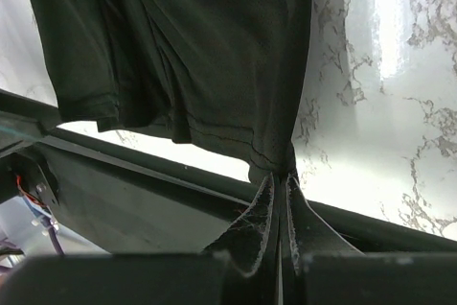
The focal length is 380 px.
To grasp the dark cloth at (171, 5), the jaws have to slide left.
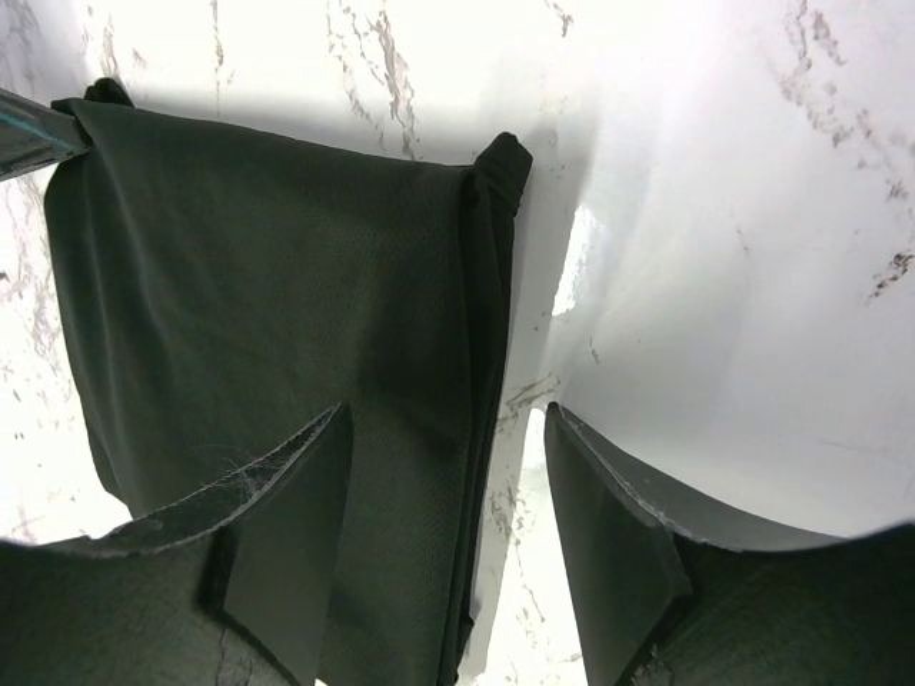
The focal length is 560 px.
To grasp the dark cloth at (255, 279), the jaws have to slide left.
